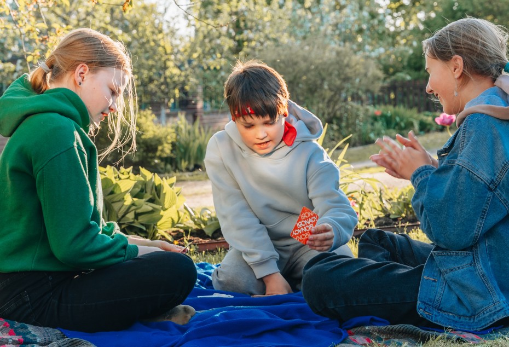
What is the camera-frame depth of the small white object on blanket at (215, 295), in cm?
311.7
